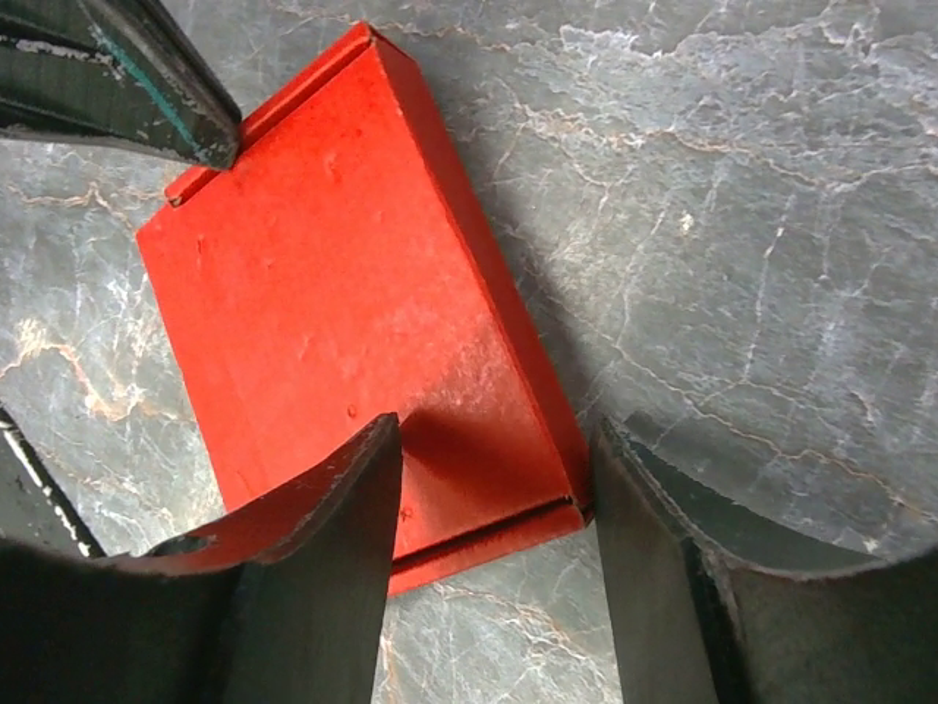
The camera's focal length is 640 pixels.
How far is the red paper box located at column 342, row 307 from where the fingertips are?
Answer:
4.9 cm
